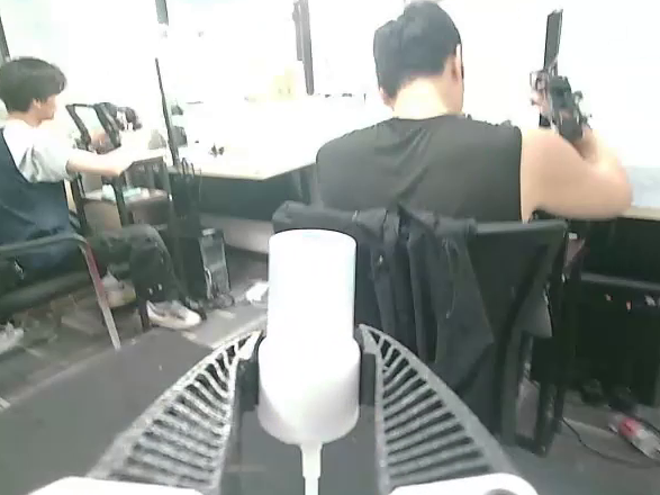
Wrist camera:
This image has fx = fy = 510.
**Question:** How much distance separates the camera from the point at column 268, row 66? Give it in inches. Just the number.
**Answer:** 108.0

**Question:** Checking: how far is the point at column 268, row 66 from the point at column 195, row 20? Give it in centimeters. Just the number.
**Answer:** 59.6

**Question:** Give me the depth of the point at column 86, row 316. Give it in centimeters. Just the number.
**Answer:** 248.1

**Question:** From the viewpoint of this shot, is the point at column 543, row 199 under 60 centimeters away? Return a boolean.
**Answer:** False

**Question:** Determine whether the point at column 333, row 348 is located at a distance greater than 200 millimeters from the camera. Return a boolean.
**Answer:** False

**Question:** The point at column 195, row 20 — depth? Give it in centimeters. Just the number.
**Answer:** 295.5

